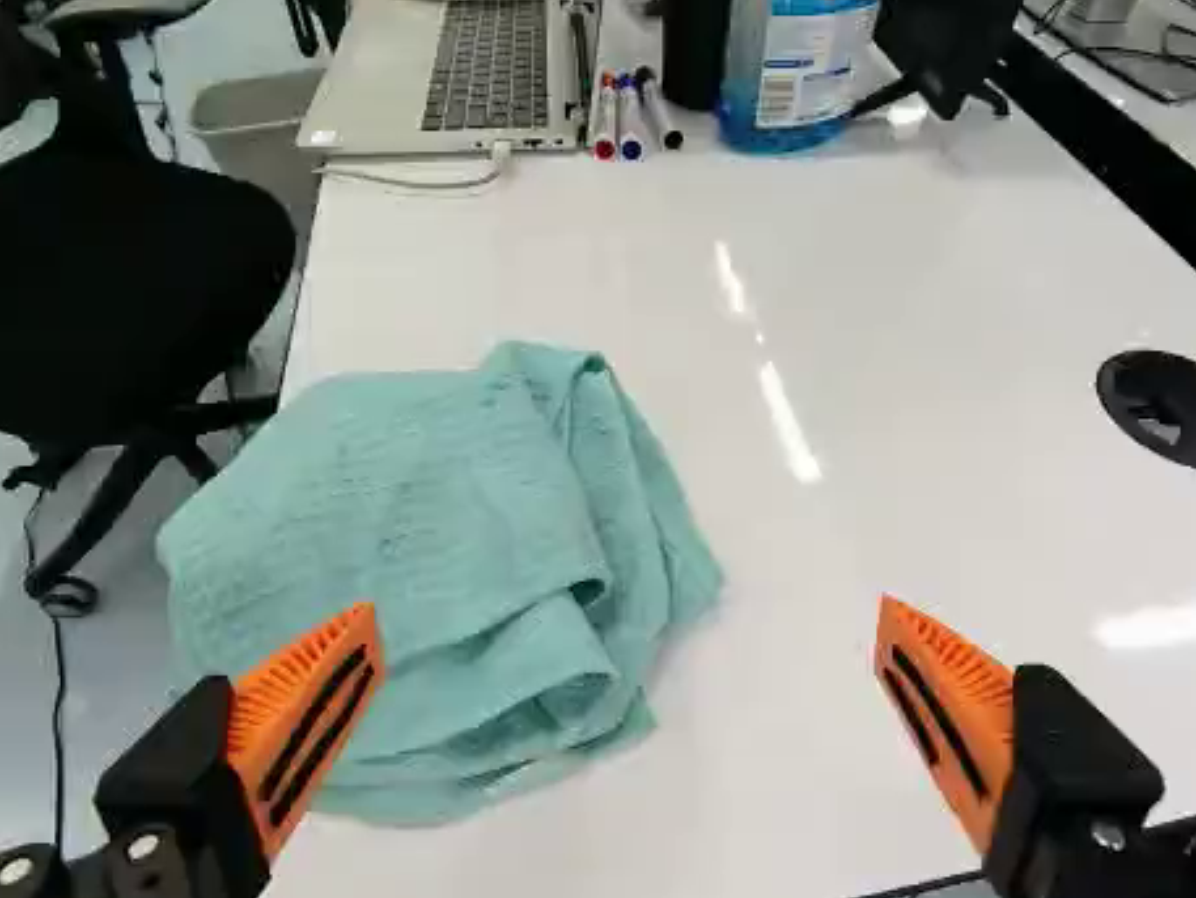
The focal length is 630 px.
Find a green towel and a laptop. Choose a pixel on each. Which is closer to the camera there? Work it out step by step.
Green towel: at (495, 501), depth ~ 26.1 cm
Laptop: at (433, 74), depth ~ 56.0 cm
Comparison: 26.1 < 56.0
Closer: green towel
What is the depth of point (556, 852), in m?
0.224
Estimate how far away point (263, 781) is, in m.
0.123
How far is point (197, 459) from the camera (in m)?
1.142
